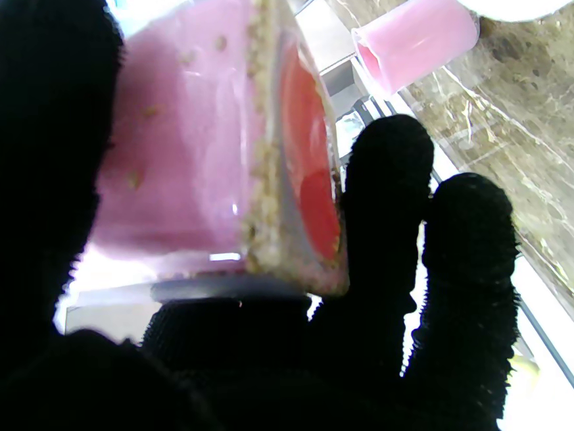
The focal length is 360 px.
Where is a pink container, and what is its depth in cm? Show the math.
Pixel: (426, 31)
Edges: (399, 6), (435, 69)
Size in pixels = √((435 - 399)² + (69 - 6)²) = 73 px
Actual size ≈ 5.9 cm
Depth = focal length × actual size / size in pixels = 360 × 5.9 / 73 = 29.1 cm
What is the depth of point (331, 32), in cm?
84.2
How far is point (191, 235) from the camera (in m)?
0.070
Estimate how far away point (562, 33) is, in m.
0.197
